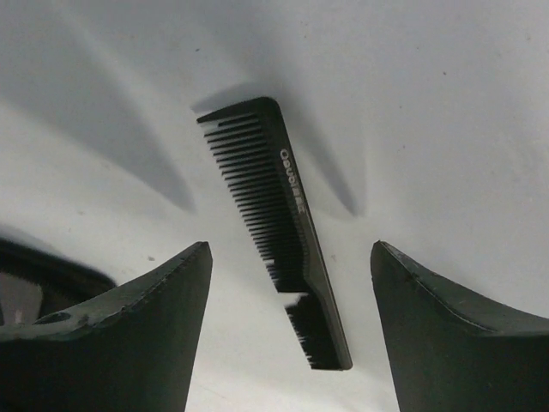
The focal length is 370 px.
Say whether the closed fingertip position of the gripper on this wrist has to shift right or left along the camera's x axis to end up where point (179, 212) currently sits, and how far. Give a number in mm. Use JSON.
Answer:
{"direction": "left", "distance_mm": 47}

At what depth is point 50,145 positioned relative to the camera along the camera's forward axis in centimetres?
14.2

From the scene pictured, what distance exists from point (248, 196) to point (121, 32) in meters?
0.070

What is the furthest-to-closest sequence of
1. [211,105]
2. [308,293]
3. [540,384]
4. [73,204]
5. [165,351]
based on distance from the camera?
[308,293] > [73,204] > [211,105] > [165,351] > [540,384]

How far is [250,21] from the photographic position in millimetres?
109

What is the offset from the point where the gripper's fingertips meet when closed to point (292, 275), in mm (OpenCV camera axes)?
(2, 15, 28)

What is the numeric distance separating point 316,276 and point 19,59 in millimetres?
142

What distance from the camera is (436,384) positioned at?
8.2 cm

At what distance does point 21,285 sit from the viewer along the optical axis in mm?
178

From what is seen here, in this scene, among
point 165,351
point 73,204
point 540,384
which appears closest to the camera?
point 540,384

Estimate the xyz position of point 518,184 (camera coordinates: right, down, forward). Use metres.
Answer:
(0.095, -0.008, 0.139)

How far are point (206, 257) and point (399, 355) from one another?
76 millimetres

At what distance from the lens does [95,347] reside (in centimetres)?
6.3

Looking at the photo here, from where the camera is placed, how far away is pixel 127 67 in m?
0.121

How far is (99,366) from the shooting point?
0.065 metres

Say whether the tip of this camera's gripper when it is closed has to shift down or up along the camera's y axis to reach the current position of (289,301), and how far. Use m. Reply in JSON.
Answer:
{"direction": "down", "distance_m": 0.032}

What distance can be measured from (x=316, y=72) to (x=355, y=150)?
3.2 centimetres

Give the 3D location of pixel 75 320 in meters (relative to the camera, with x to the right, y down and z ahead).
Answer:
(-0.038, 0.022, 0.072)

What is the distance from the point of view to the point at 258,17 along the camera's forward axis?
4.27 inches

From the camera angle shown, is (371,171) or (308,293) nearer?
(371,171)

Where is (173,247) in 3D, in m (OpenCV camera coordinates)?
(-0.046, 0.019, 0.173)

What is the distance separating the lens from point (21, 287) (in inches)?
7.07

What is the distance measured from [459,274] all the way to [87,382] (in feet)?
0.537

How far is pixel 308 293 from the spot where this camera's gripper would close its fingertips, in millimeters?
45

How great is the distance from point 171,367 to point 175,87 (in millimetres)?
86

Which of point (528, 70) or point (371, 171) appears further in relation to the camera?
point (371, 171)

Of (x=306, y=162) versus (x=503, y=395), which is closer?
(x=503, y=395)
